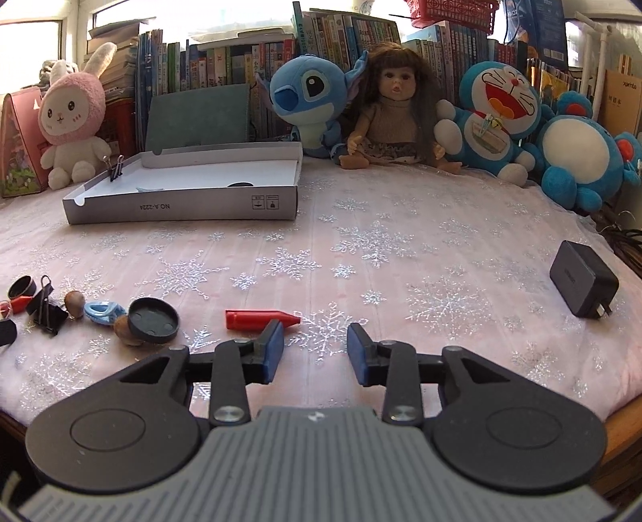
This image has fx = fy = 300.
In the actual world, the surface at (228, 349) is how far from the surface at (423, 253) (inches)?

8.1 in

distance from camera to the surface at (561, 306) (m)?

0.187 m

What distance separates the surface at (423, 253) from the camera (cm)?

25.3 cm

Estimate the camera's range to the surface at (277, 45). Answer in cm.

49.9 cm

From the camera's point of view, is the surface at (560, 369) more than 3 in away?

yep

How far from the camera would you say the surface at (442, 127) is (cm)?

45.1 cm

